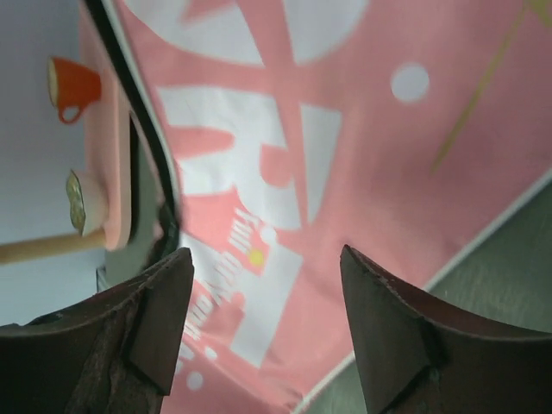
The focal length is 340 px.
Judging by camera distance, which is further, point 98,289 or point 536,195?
point 98,289

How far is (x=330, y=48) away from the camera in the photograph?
0.178m

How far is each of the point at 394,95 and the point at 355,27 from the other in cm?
4.0

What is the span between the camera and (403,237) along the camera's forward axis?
6.94 inches

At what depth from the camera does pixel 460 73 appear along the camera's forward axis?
0.142m

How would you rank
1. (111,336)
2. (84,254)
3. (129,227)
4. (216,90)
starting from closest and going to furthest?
(111,336) < (216,90) < (129,227) < (84,254)

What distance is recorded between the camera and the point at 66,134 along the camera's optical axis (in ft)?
1.978

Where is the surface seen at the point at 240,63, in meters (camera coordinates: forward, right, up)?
(0.222, -0.024, 0.097)

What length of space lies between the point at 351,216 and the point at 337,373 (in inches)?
4.75

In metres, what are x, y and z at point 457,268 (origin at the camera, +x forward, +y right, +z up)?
(0.167, 0.091, -0.029)

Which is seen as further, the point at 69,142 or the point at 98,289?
the point at 98,289

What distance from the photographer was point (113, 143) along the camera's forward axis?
45.7 centimetres

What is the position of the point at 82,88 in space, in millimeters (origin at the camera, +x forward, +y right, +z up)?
(446, -258, 162)

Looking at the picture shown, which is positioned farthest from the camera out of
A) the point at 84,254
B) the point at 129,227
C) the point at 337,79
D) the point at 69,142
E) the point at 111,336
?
the point at 84,254

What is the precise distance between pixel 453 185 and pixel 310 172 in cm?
8.2

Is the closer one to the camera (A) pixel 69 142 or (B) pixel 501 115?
(B) pixel 501 115

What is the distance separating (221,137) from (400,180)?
0.454 ft

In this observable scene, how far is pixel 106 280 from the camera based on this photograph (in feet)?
2.280

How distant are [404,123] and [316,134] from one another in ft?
0.175

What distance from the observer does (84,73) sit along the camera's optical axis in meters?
0.450

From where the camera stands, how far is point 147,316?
3.80 inches

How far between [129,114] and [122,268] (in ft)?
0.928

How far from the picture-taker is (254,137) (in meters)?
0.234
